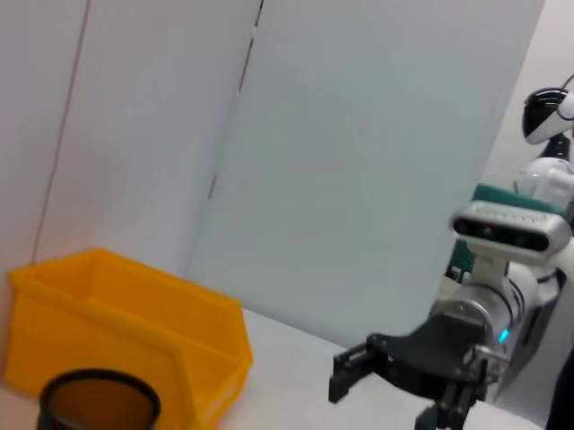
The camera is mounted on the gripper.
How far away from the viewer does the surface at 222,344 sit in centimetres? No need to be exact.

60 centimeters

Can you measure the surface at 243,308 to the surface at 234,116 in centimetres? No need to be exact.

33 centimeters

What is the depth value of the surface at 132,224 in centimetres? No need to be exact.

70 centimeters

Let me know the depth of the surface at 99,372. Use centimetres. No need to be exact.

42 centimeters

